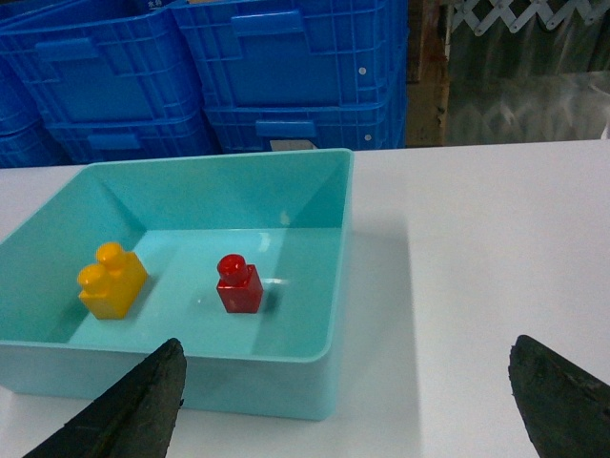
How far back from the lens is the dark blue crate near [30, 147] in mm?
739

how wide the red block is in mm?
39

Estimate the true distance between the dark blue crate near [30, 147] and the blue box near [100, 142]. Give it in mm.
144

